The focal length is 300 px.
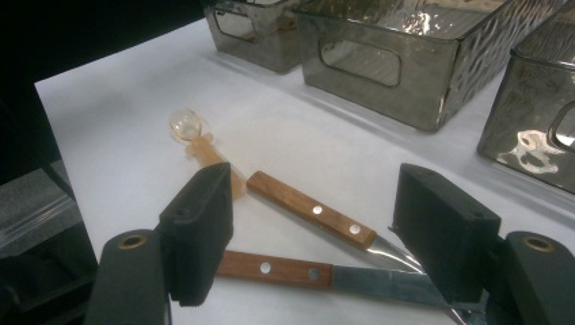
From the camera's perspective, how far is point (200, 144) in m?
0.262

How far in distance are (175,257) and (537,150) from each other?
0.210 metres

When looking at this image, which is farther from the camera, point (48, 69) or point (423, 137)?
point (48, 69)

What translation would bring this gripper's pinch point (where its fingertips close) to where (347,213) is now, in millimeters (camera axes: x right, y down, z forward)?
(31, 27, 83)

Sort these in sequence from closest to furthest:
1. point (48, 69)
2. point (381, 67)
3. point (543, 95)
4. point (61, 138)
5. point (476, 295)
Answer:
point (476, 295), point (543, 95), point (381, 67), point (61, 138), point (48, 69)

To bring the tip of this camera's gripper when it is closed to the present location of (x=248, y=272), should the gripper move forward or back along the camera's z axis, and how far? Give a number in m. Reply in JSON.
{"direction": "forward", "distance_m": 0.052}

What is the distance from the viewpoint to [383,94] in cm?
24.3

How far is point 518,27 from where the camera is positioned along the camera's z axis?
25.3 centimetres

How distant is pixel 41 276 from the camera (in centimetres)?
23.4

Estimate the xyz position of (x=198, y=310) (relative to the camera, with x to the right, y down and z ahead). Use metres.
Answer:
(-0.050, 0.083, 0.164)

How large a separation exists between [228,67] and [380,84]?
0.214 metres

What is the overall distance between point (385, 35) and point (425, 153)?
9.1 centimetres

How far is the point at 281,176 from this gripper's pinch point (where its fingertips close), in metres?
0.117

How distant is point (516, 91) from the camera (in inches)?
6.60

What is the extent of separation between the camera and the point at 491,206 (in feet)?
0.596

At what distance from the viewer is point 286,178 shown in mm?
226

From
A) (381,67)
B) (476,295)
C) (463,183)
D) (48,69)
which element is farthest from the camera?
(48,69)

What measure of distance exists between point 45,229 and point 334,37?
1.257 m

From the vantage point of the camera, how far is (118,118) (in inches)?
12.94

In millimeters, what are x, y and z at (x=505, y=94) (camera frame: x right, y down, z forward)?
(129, -41, 173)

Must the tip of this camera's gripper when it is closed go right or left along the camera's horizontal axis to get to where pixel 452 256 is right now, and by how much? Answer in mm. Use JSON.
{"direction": "right", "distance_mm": 32}

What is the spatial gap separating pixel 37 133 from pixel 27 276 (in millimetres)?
1146

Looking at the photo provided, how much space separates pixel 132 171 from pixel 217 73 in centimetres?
17.1

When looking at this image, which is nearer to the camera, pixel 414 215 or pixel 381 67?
pixel 414 215

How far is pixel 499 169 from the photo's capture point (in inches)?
7.87

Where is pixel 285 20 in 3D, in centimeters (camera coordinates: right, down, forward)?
(-0.2, -14.7, 30.5)

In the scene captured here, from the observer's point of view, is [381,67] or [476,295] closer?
[476,295]
